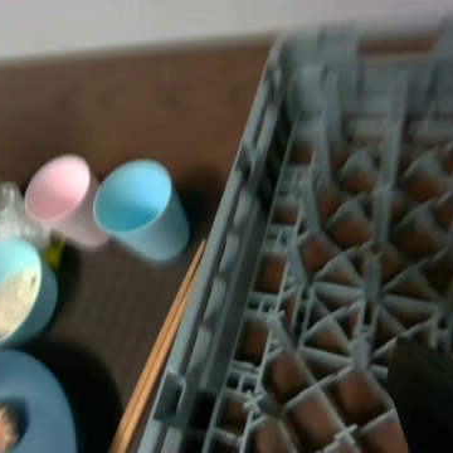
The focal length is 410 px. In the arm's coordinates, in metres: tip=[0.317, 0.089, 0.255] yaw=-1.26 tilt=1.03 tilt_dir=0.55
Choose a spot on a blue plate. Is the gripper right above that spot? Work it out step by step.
Blue plate: at (11, 378)
Going straight down, the gripper lands at: (309, 446)
Error right in the image ≈ -0.271 m
Error up in the image ≈ 0.062 m
Image right, in the arm's axes = (cos(yaw), sin(yaw)) = (cos(-1.26), sin(-1.26)) = (0.306, -0.952)
Image up, in the arm's axes = (-sin(yaw), cos(yaw)) = (0.952, 0.306)
Move = error right * image right + error up * image up = -0.271 * (0.306, -0.952) + 0.062 * (0.952, 0.306) = (-0.024, 0.277) m
New position = tip + move = (0.317, 0.089) + (-0.024, 0.277) = (0.293, 0.366) m
Length of the move = sqrt((-0.024)^2 + 0.277^2) = 0.278 m
Lined up (within 0.02 m)? 0.278 >= 0.02, so no
